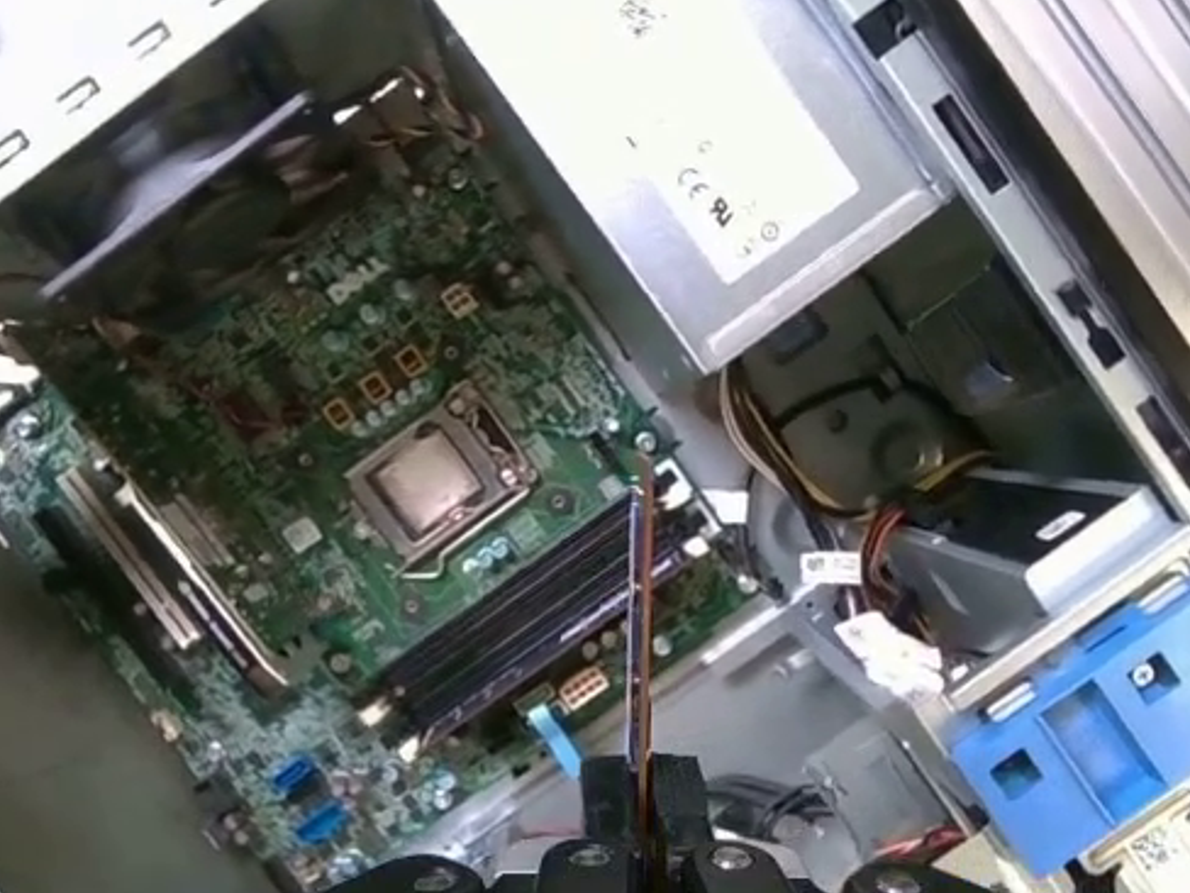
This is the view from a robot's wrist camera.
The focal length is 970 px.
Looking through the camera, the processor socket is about 39.3 cm away.
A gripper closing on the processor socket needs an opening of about 6.6 cm.
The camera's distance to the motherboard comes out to 39.9 cm.
